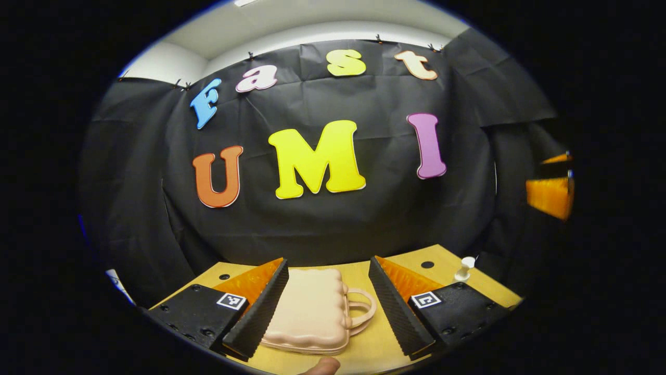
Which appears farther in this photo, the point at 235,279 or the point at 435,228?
the point at 435,228

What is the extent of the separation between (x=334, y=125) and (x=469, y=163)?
60.9cm

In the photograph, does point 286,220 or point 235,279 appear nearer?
point 235,279

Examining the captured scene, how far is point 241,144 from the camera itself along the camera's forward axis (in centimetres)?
56.6

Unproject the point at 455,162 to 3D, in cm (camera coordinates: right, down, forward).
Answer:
(52.3, -12.9, 55.3)

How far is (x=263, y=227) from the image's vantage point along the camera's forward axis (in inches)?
22.86

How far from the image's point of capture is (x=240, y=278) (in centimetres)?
8.6

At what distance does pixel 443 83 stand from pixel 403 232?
0.807 meters

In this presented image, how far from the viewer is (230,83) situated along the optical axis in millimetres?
547

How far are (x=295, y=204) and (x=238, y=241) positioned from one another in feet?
1.059

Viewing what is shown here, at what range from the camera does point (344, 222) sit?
57.8 cm

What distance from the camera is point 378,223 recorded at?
58.3 centimetres

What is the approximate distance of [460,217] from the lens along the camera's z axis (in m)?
0.572

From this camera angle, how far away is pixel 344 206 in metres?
0.572

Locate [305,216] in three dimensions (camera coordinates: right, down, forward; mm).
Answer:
(-97, 111, 575)

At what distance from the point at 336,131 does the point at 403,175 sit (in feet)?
0.991

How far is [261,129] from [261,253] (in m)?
0.563

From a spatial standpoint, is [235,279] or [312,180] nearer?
[235,279]

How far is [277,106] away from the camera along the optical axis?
0.553 m

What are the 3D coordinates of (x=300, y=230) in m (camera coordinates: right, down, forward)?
(-0.117, 0.171, 0.582)

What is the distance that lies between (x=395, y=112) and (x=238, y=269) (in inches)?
38.68
